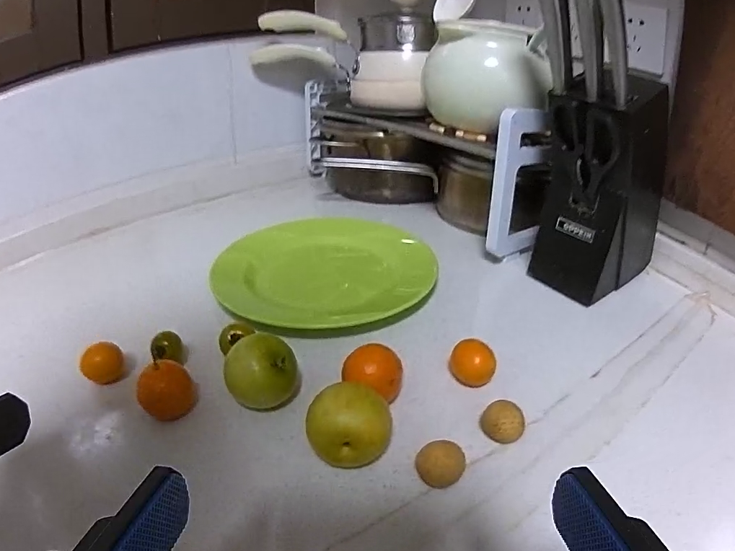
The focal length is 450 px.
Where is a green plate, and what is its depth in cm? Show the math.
Location: (310, 272)
Edge pixels: (210, 274), (437, 274)
Size in pixels = 437 - 210 = 227 px
True size ≈ 21.8 cm
Distance from the camera = focal length * true size / size in pixels = 450 * 21.8 / 227 = 43.2 cm
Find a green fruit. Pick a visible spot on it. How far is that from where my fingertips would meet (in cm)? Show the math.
Where the fingertips would meet: at (373, 458), depth ≈ 12.9 cm
Green fruit: at (262, 373), depth ≈ 27.0 cm
Forward = object depth - fingertip depth = 27.0 - 12.9 = 14.1 cm
Right of the fingertips ≈ -6.8 cm
Down from the fingertips ≈ -1.4 cm
Total distance = sqrt(forward^2 + right^2 + down^2) = sqrt(14.1^2 + (-6.8)^2 + (-1.4)^2) = 15.7 cm
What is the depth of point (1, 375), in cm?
30.9
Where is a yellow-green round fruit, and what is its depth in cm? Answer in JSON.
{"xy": [502, 421], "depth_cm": 26.2}
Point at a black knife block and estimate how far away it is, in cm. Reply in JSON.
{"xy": [594, 236], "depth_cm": 37.4}
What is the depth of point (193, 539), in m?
0.212
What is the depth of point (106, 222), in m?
0.558
